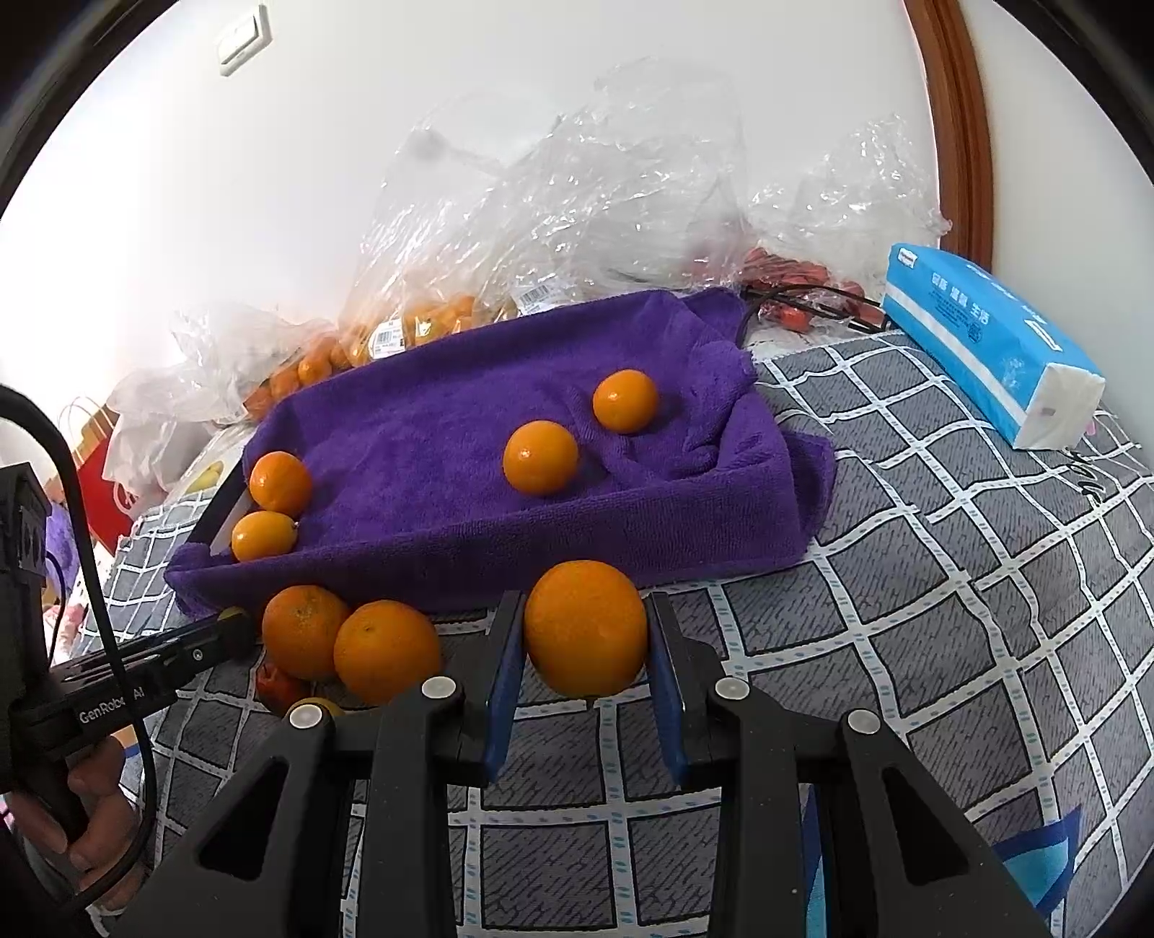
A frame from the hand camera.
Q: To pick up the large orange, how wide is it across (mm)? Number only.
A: 30
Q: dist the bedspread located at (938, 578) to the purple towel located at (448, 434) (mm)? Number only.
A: 261
